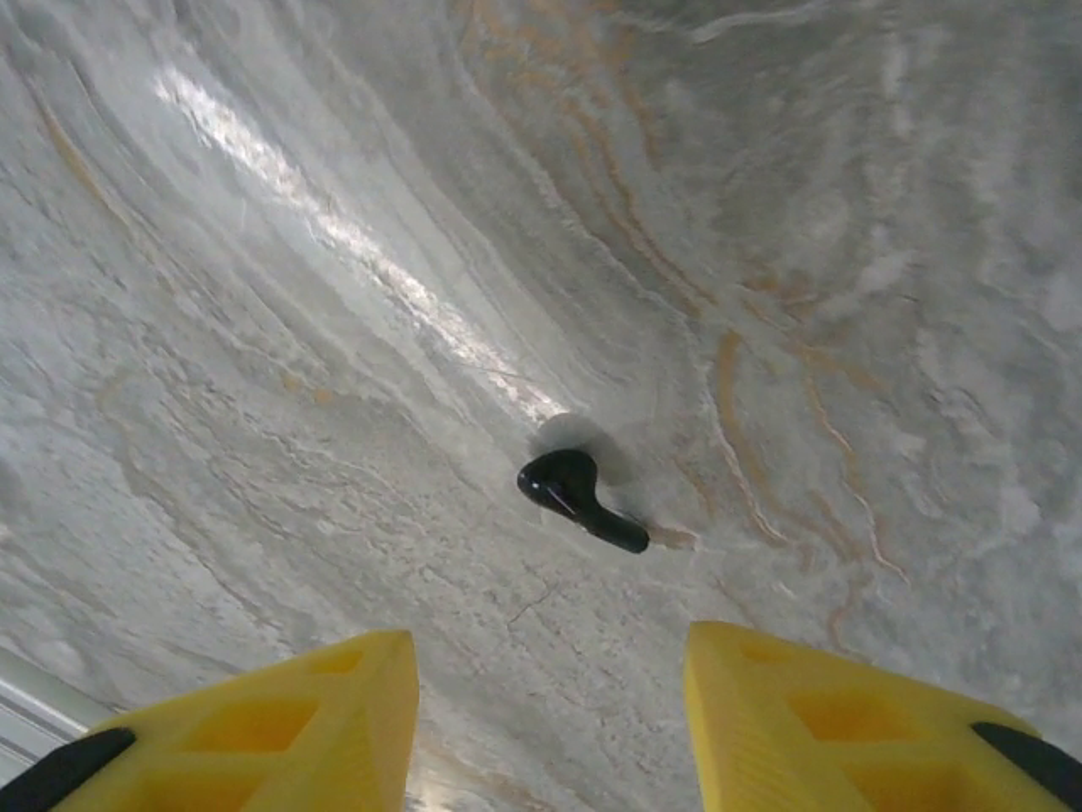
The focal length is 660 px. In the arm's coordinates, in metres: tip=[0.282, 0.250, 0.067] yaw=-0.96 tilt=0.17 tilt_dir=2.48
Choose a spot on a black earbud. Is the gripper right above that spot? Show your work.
Black earbud: at (558, 481)
Where the gripper would land: (585, 466)
Error right in the image ≈ -0.005 m
Error up in the image ≈ -0.002 m
Image right, in the arm's axes = (cos(yaw), sin(yaw)) = (cos(-0.96), sin(-0.96)) = (0.574, -0.819)
Image up, in the arm's axes = (-sin(yaw), cos(yaw)) = (0.819, 0.574)
Move = error right * image right + error up * image up = -0.005 * (0.574, -0.819) + (-0.002) * (0.819, 0.574) = (-0.005, 0.003) m
Goal = tip + move = (0.282, 0.250) + (-0.005, 0.003) = (0.277, 0.253) m
Length of the move = sqrt((-0.005)^2 + 0.003^2) = 0.006 m
Lined up (within 0.02 m)? 0.006 < 0.02, so yes
